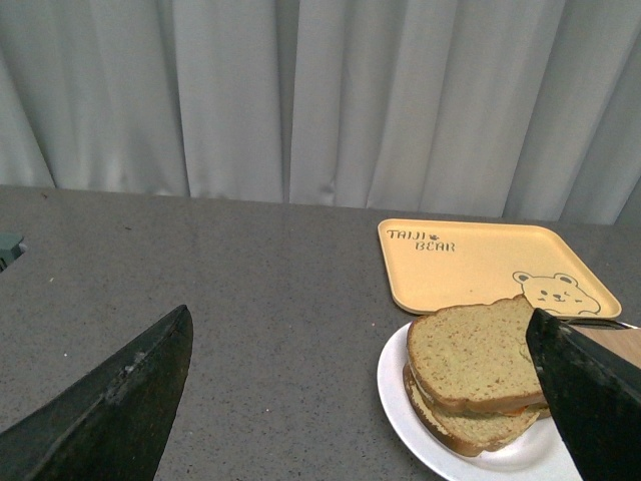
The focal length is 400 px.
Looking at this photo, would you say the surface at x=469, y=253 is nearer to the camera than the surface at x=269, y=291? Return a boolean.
false

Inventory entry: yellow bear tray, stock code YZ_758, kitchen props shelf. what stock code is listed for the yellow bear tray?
The stock code listed for the yellow bear tray is YZ_758.

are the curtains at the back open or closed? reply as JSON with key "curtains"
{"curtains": "closed"}

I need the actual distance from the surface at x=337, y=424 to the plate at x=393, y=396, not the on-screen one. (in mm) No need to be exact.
about 59 millimeters

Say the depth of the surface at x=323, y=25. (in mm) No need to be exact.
about 567 millimeters

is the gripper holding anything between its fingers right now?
no, nothing between them

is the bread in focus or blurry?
in focus

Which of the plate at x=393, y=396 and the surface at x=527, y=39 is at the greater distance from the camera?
the surface at x=527, y=39

